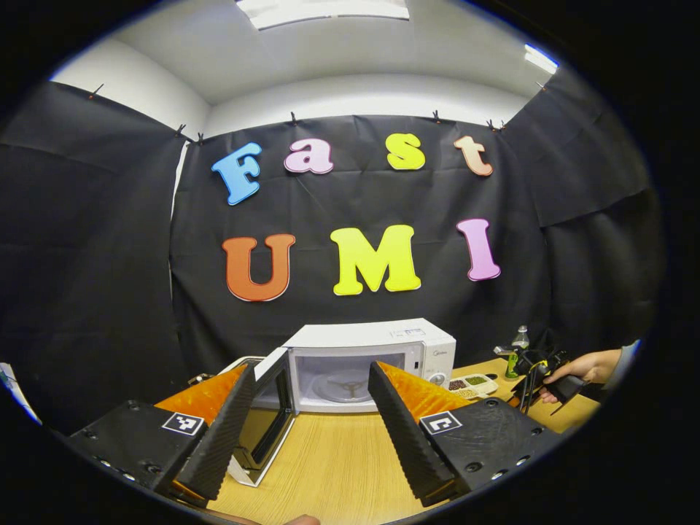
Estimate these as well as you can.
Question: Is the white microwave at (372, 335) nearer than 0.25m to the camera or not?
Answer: Nope

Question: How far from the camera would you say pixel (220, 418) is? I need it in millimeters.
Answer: 66mm

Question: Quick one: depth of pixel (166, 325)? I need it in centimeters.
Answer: 74.2cm

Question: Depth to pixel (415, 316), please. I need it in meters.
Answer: 0.851m

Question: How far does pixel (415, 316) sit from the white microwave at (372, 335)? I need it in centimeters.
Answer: 34.9cm

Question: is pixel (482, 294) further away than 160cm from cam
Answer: Nope

